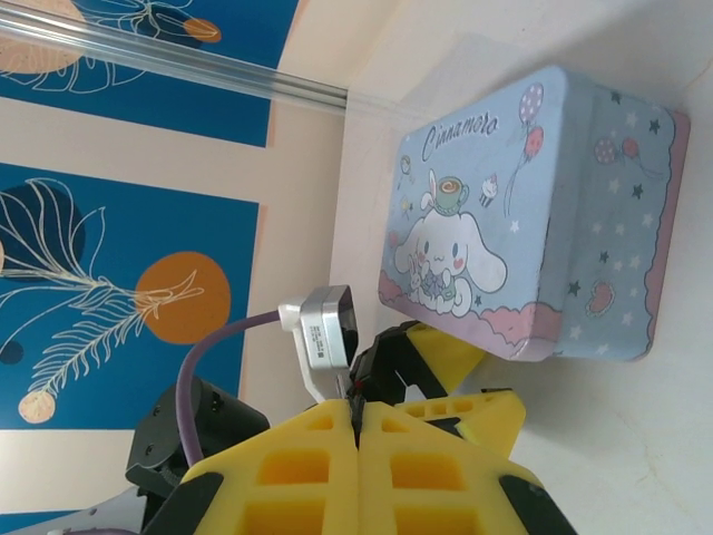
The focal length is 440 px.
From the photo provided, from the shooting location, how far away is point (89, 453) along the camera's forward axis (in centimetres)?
69.8

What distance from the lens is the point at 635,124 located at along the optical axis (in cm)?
19.5

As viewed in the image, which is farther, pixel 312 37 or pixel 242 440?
pixel 312 37

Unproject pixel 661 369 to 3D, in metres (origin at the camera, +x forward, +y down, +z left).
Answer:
(0.200, 0.047, -0.141)

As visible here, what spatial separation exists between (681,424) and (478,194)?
0.448 ft

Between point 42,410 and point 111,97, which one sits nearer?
point 42,410

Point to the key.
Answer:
[357,390]

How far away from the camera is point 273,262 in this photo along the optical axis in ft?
2.666

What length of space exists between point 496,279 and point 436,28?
15.05 inches

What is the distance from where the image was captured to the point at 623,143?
0.194m

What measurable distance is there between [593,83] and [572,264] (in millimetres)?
77

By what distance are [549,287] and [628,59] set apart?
146 mm

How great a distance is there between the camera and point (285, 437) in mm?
74

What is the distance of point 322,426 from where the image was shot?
0.261 ft

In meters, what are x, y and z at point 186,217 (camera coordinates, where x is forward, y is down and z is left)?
(0.773, -0.088, 0.297)

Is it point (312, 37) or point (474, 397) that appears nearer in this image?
point (474, 397)

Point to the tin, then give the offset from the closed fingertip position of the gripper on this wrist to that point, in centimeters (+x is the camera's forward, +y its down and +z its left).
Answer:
(524, 212), offset (9.7, -5.8, -7.3)

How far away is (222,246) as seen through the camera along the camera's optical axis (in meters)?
0.788

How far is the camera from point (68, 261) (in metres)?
0.710
